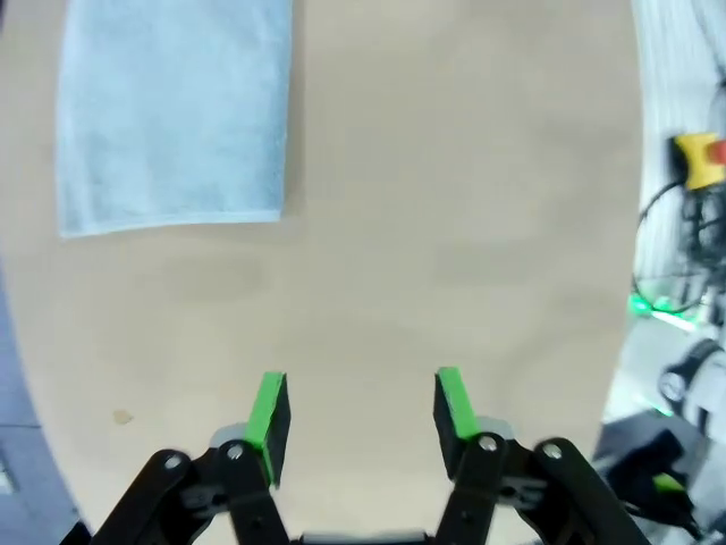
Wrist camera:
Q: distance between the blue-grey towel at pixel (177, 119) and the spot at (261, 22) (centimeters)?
9.3 centimeters
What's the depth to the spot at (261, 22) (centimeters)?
24.9 centimeters
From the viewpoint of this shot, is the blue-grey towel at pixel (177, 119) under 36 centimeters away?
yep
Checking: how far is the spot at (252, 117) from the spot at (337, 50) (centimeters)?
7.8 centimeters
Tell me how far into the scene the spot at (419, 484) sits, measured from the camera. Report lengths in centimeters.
37.4 centimeters
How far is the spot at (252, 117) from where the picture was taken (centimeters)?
26.8 centimeters
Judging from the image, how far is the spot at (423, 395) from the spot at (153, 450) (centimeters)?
25.2 centimeters
